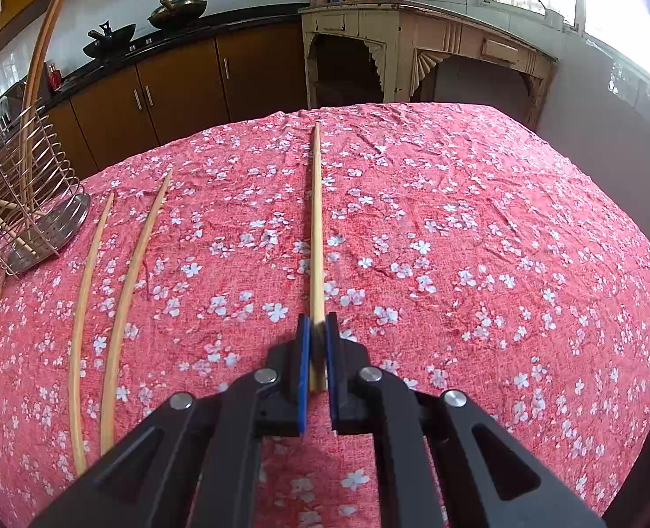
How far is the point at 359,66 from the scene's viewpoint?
1074 mm

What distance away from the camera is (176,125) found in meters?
1.008

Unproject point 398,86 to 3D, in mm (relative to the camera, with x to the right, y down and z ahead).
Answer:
(174, -409, 518)

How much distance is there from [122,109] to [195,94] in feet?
1.166

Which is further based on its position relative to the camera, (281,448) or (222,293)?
(222,293)

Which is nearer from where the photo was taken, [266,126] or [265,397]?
[265,397]

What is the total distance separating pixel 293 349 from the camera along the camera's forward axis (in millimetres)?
91

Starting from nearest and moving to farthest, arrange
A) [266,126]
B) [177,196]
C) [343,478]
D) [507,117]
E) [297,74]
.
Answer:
[343,478] < [177,196] < [266,126] < [507,117] < [297,74]

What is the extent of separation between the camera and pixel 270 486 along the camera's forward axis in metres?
0.080

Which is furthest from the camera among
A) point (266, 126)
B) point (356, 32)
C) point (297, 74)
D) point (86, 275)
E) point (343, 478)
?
point (297, 74)

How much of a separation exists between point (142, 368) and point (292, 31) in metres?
1.321

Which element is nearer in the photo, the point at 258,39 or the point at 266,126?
the point at 266,126

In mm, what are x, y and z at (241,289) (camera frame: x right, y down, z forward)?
(-44, 13, 139)

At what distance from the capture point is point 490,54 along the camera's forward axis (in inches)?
18.62

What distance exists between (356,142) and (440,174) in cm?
8.6

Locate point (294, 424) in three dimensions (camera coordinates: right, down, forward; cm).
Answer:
(-0.7, 4.1, 6.1)

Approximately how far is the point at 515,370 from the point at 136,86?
1382 mm

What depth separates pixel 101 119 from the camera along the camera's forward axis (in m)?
0.786

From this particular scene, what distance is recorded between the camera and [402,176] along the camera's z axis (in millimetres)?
208

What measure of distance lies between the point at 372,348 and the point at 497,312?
7.5cm

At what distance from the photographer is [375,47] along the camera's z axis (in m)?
0.505

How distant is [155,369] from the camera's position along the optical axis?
109 mm

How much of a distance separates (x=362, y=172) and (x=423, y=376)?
15.9 cm
